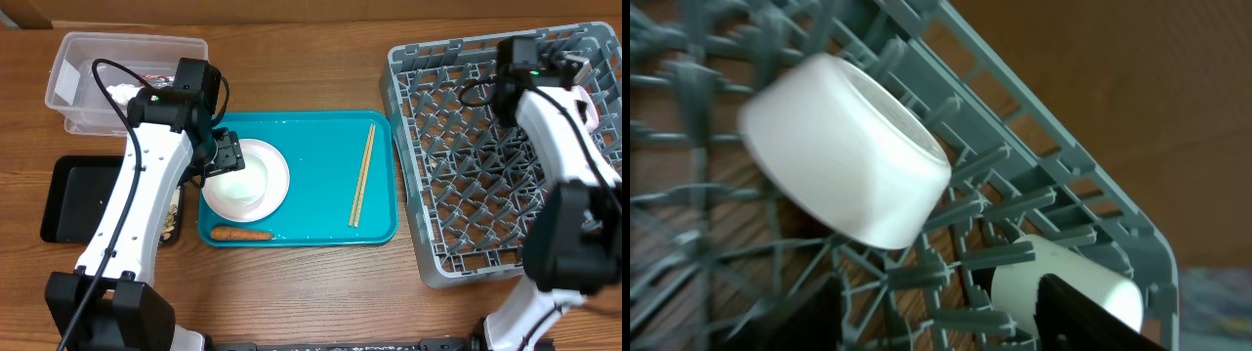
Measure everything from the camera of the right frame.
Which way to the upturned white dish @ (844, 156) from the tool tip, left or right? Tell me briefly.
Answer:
Left, as far as I can tell.
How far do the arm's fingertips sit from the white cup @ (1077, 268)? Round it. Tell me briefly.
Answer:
About 6in from the white cup @ (1077, 268).
